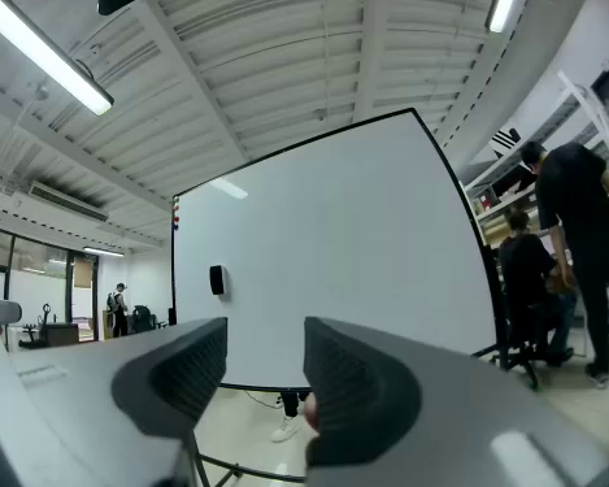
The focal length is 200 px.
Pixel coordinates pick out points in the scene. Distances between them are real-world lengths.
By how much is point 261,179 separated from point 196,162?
2177 millimetres

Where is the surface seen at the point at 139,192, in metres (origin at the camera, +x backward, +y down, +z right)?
(-2.301, -0.747, -2.539)

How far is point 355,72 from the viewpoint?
1.587m

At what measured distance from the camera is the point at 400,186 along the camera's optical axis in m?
0.634

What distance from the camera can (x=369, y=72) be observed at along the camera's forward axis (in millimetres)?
1479

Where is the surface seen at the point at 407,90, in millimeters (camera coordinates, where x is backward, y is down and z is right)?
(-1924, -1802, 1353)

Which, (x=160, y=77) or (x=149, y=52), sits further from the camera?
(x=160, y=77)

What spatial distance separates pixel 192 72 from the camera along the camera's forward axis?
3.355 feet

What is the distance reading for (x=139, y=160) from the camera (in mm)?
1829

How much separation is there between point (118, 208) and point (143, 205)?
52.4 cm

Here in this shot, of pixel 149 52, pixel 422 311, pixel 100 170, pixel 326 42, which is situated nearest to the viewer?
pixel 422 311

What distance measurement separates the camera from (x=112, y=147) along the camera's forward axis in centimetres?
144.1

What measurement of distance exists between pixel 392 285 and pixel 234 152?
7.399 feet

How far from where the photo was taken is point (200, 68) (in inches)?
43.53

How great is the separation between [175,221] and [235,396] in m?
2.232

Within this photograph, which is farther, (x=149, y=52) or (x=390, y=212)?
(x=149, y=52)

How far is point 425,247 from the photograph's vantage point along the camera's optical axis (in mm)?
588

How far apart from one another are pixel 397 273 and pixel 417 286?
0.234 ft

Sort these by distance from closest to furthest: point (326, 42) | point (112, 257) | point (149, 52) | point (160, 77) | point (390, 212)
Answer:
point (390, 212) → point (149, 52) → point (160, 77) → point (326, 42) → point (112, 257)

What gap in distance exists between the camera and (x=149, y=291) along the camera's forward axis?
388.4 centimetres

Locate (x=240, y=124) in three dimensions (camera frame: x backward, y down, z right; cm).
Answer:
(-189.4, -136.2, -68.6)

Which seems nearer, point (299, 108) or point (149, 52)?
point (149, 52)

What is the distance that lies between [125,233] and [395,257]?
5221 mm
